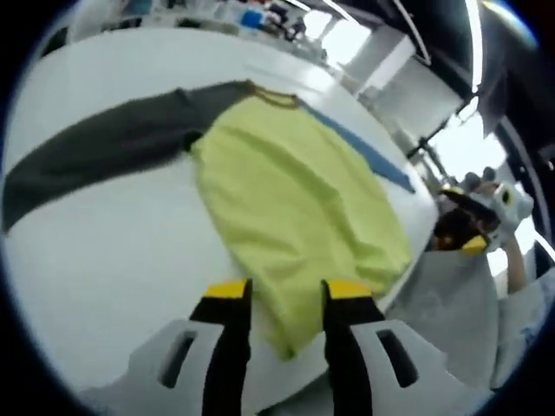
### Tell me the distance from the camera to pixel (233, 126). Answer in centimeters. Return JSON.
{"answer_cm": 21.1}

### Would you say pixel (218, 287) is behind pixel (329, 198), depth-wise, from the camera's view? Return JSON.
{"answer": false}

### Distance, pixel (329, 198) to pixel (385, 186) in centimeters? Return JSON.
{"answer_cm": 23.7}

### Pixel (126, 215) and pixel (218, 287): distance in centimeters? Return JSON.
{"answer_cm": 9.6}

### What's the camera's distance to pixel (385, 186) in centimeters? Return JSON.
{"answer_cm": 36.9}

